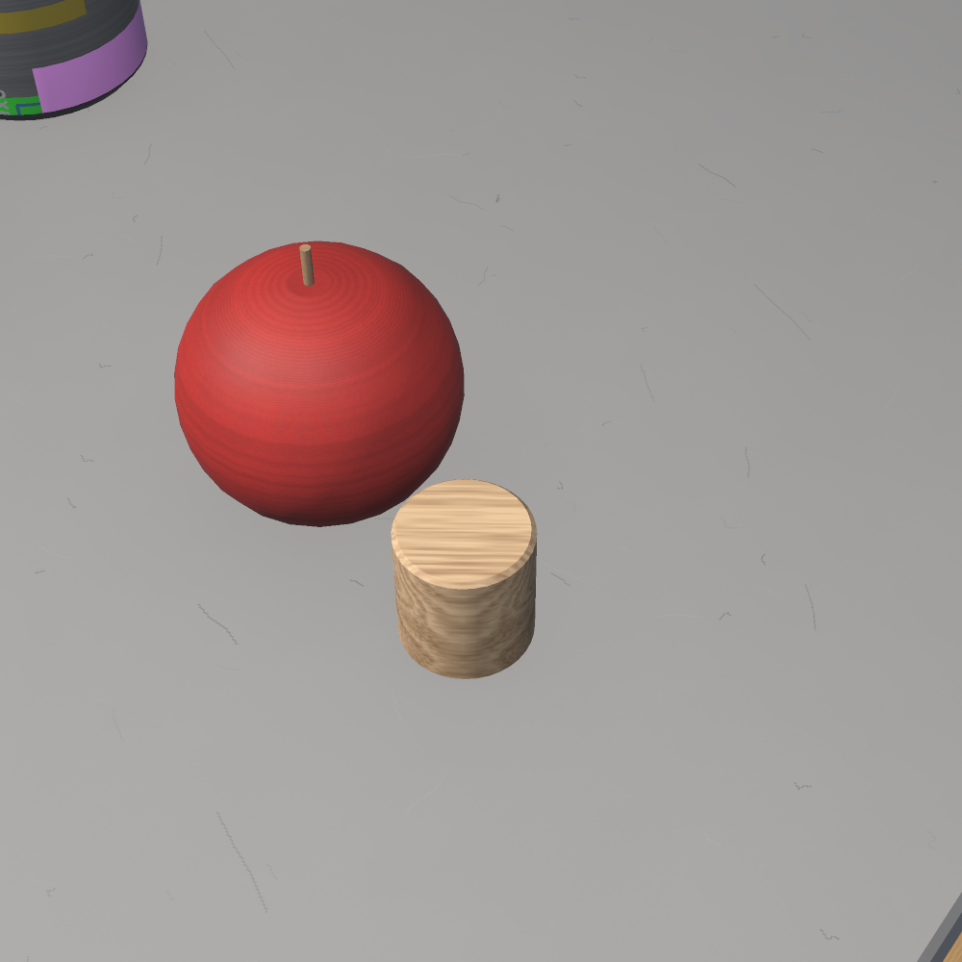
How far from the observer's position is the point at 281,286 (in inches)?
14.96

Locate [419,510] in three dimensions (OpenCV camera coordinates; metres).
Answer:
(-0.014, 0.007, 0.372)

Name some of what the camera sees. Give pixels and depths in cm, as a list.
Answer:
- cylinder (465,577): 35.8 cm

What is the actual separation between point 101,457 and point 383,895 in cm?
15.0

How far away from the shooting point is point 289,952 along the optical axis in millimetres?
337

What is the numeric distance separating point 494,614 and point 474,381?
10.2 cm

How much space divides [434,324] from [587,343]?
84 mm

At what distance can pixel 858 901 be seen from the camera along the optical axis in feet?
1.13

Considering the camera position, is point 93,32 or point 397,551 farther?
point 93,32

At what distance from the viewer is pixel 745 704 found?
378mm

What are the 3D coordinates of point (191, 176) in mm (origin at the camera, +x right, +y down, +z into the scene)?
(-91, -95, 516)

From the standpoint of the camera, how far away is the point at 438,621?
36.8 centimetres

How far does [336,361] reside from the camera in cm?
37.0

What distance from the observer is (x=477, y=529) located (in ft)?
1.21

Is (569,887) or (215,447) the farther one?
(215,447)

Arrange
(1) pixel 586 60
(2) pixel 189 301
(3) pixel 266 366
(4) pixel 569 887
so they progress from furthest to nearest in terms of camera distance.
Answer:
(1) pixel 586 60, (2) pixel 189 301, (3) pixel 266 366, (4) pixel 569 887

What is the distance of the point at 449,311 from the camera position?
0.47 metres

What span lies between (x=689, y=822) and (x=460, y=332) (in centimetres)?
16.7
